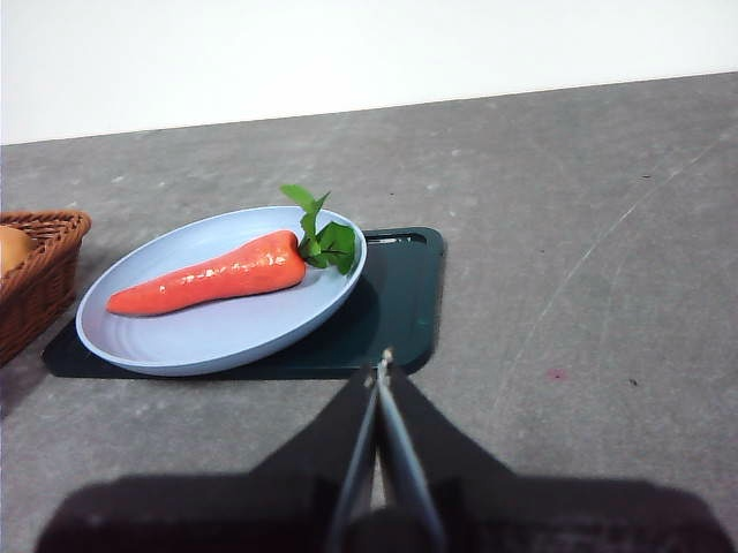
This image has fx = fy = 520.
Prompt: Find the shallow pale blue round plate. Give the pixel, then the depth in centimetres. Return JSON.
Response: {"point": [174, 345], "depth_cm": 34.5}

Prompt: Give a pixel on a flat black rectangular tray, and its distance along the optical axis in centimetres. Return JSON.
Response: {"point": [404, 300], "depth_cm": 35.8}

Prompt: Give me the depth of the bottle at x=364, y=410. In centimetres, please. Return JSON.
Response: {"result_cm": null}

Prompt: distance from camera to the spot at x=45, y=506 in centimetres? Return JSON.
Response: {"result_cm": 26.5}

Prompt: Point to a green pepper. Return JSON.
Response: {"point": null}

